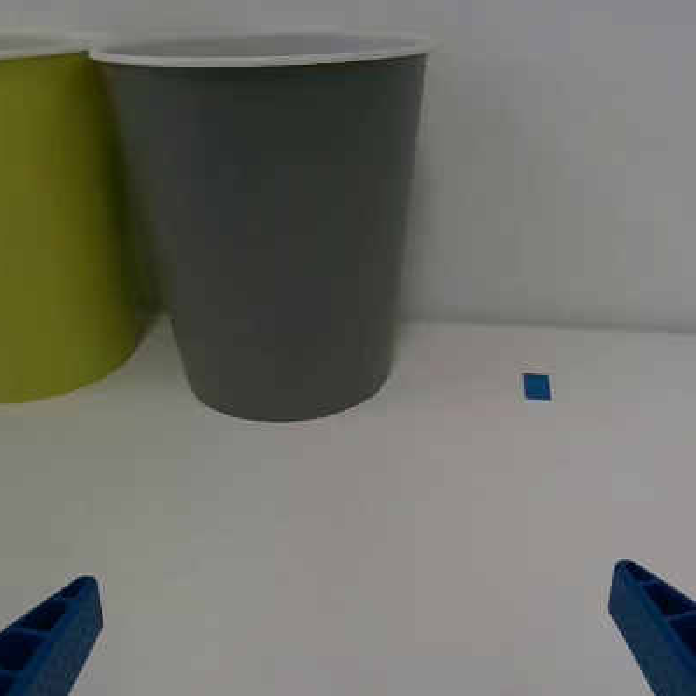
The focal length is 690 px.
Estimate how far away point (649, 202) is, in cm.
54.8
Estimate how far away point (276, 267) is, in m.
0.413
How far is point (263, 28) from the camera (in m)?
0.517
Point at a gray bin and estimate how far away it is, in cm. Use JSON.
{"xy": [270, 232], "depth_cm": 39.8}
